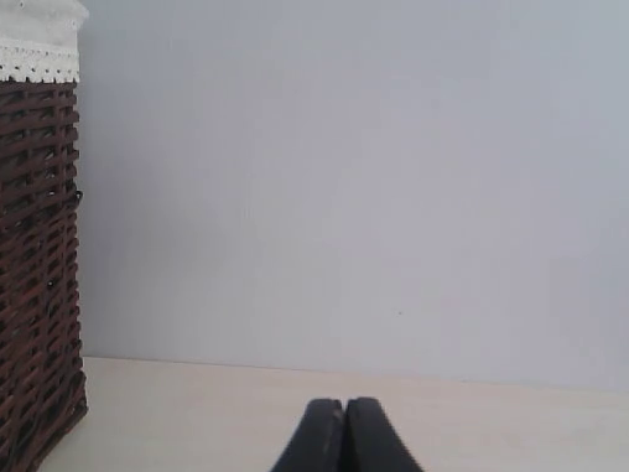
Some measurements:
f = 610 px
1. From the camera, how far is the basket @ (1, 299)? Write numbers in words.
forty centimetres
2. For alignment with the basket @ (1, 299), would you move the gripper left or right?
left
